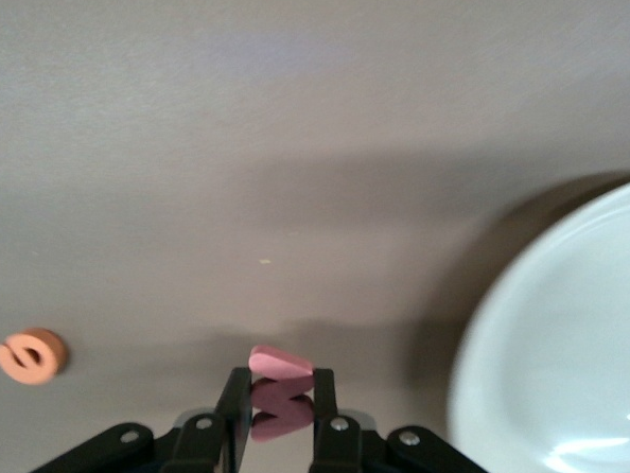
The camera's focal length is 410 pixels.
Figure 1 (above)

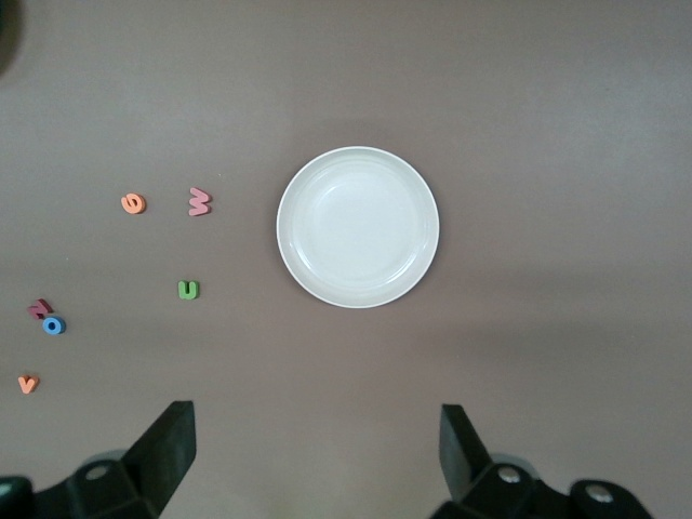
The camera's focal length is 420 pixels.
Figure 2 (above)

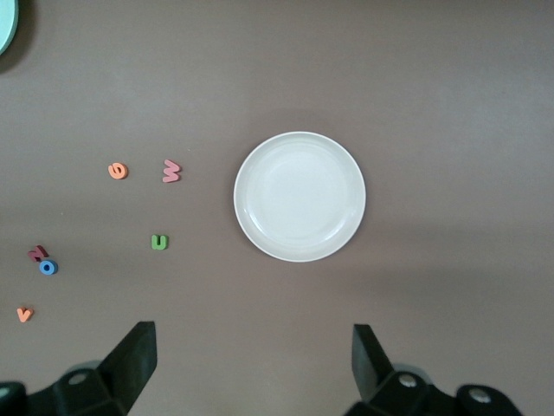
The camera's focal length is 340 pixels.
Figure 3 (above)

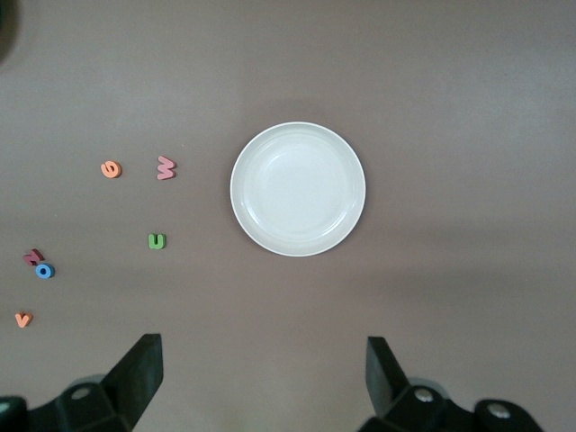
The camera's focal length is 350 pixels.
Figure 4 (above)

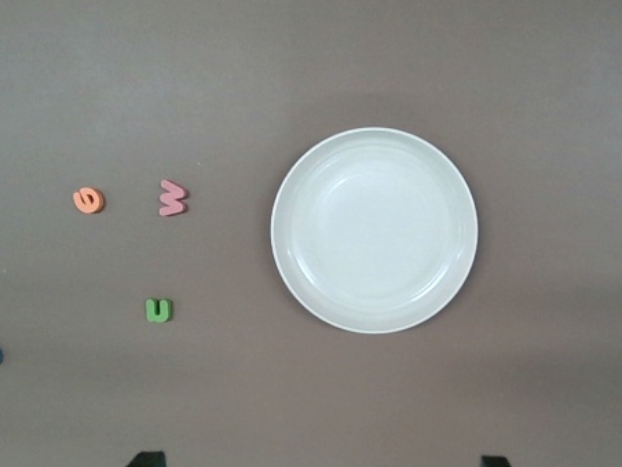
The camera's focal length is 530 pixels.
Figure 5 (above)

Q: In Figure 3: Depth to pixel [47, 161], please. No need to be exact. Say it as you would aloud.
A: fifty-four centimetres
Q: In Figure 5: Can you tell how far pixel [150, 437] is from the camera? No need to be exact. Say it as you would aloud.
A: fifty-nine centimetres
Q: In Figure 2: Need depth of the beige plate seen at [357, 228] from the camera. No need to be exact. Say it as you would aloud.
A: fifty-three centimetres
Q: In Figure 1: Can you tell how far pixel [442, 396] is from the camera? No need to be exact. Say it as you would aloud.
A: twenty centimetres
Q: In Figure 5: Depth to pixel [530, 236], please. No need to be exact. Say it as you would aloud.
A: fifty-one centimetres
